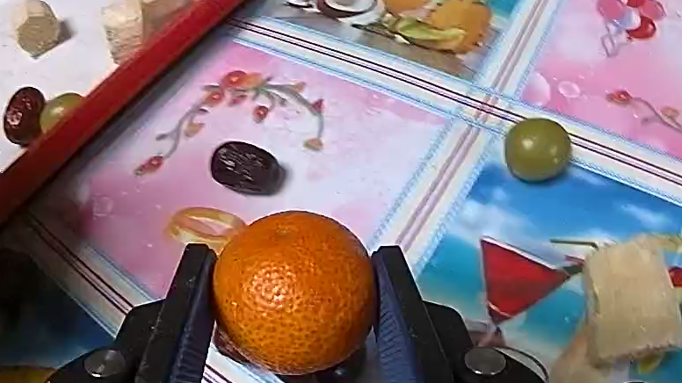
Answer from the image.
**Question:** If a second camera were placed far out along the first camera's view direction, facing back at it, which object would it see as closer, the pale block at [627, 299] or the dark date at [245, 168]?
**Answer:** The dark date.

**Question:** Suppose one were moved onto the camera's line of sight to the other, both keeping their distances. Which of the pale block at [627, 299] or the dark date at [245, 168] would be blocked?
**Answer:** The dark date.

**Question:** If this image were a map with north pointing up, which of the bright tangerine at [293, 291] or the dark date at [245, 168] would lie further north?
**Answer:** The dark date.

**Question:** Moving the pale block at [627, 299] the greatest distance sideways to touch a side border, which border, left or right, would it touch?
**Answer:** Left.

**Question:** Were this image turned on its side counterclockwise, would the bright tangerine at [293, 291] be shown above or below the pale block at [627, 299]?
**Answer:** Below.

